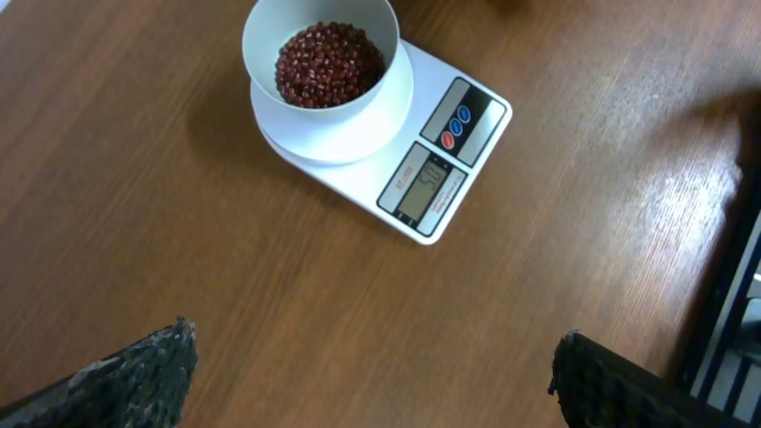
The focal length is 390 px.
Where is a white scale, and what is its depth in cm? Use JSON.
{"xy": [400, 156], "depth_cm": 33.8}
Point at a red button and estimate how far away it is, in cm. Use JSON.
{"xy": [447, 140], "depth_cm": 34.3}
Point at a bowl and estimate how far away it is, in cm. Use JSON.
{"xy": [281, 17], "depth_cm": 32.0}
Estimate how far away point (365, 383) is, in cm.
32.5
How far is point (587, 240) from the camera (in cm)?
34.2
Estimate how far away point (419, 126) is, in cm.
34.3
